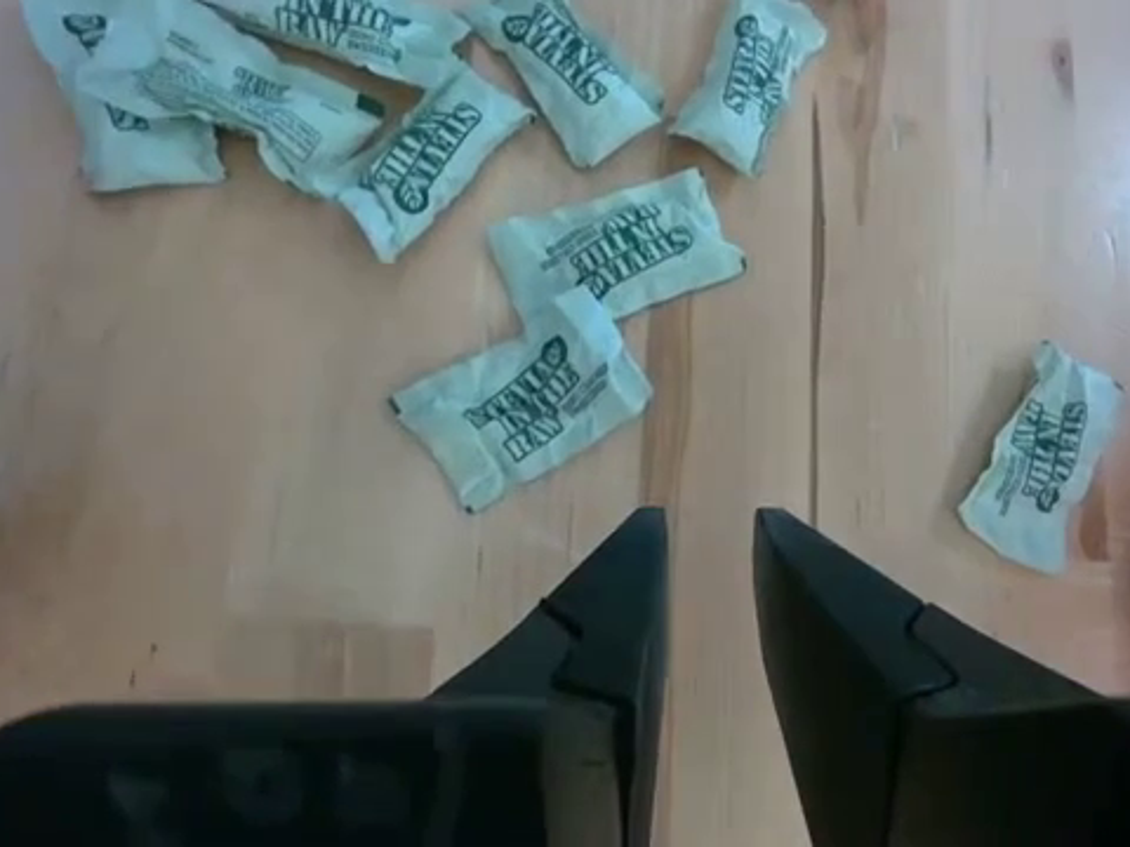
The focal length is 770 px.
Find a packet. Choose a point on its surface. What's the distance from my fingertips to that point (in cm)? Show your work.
Where the fingertips would meet: at (729, 551), depth: about 10.9 cm
Packet: at (526, 403), depth: about 17.7 cm
Forward = object depth - fingertip depth = 17.7 - 10.9 = 6.8 cm
Right of the fingertips: about -4.0 cm
Down from the fingertips: about -2.3 cm
Distance = sqrt(forward^2 + right^2 + down^2) = sqrt(6.8^2 + (-4.0)^2 + (-2.3)^2) = 8.2 cm
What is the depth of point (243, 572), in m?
0.16
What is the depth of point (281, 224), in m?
0.18
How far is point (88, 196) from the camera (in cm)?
16.9
